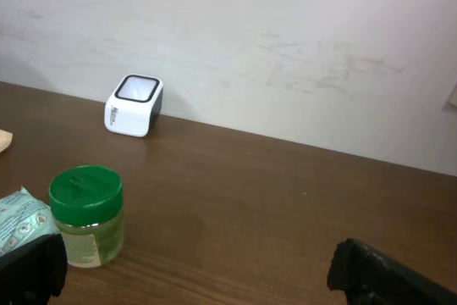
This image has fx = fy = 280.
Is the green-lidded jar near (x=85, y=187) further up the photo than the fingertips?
yes
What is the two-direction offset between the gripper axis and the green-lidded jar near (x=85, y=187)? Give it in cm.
left 10.4 cm and down 6.7 cm
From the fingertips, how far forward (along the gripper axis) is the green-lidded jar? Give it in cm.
approximately 14.8 cm
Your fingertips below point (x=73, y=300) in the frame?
no
